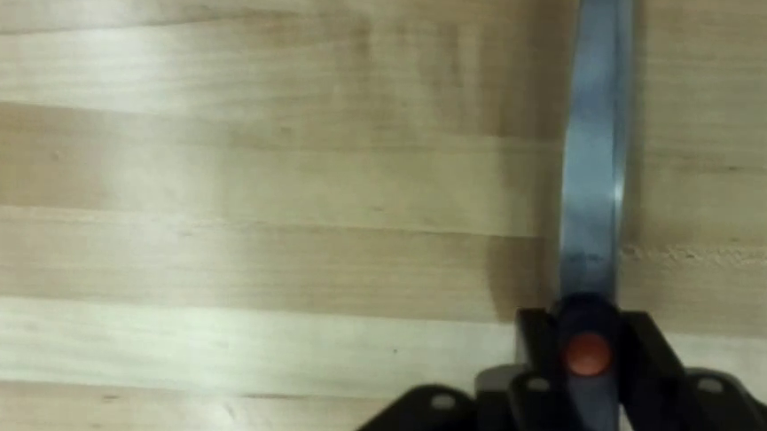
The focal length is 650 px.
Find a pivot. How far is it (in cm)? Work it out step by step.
Position in the image: (587, 354)
Edges: (588, 332), (588, 376)
Apparent size = 376 - 332 = 44 px
True size ≈ 1.1 cm
Depth = focal length · true size / apparent size = 650 · 1.1 / 44 = 16.3 cm
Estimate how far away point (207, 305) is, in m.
0.182
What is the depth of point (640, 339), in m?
0.152
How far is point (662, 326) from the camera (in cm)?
18.8
